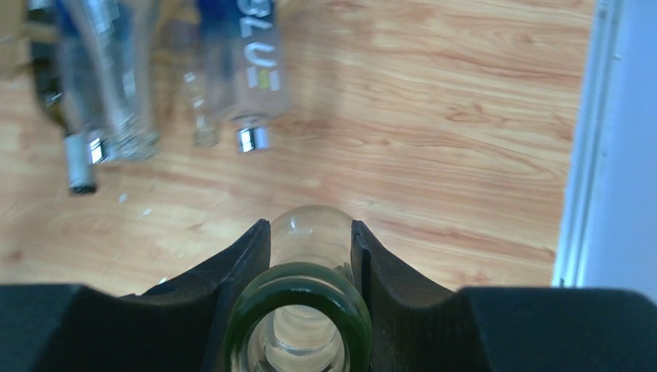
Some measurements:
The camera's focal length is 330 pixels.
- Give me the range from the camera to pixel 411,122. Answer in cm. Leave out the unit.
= 47.3
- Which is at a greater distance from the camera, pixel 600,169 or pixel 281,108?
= pixel 600,169
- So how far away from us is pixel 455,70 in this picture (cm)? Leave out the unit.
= 47.4
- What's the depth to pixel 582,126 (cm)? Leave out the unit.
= 48.4
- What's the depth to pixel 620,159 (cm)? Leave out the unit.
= 48.3
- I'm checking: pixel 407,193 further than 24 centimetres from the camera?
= yes
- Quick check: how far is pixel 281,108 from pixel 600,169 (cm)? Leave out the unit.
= 50.6
